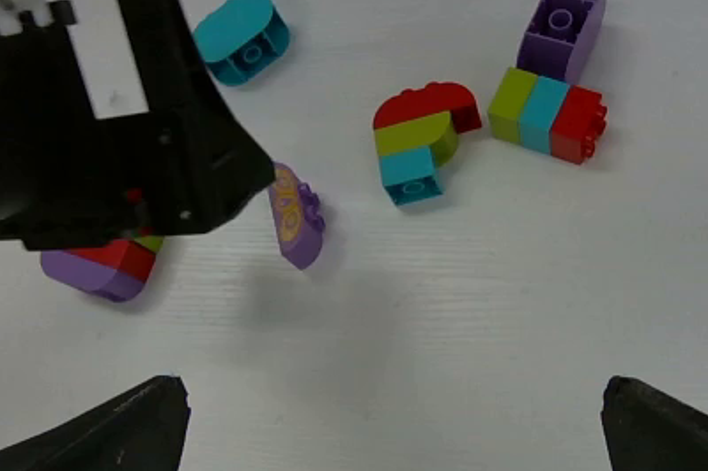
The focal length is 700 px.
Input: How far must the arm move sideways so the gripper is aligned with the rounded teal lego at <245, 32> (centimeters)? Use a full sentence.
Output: The left/right gap between the gripper fingers and the rounded teal lego at <245, 32> measures 10 centimeters to the left.
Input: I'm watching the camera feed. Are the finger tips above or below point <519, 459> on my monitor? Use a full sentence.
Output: In the image, the finger tips are above point <519, 459>.
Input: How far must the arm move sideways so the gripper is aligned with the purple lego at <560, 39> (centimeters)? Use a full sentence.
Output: The left/right gap between the gripper fingers and the purple lego at <560, 39> measures 10 centimeters to the right.
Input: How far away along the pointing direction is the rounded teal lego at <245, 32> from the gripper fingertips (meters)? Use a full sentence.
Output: Projected onto the approach axis, the distance from the fingertips to the rounded teal lego at <245, 32> comes to 0.35 meters.
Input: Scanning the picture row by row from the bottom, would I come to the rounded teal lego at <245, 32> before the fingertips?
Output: No.
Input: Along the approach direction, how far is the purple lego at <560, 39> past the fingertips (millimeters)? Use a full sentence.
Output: The approach depth from the fingertips to the purple lego at <560, 39> is about 294 millimeters.
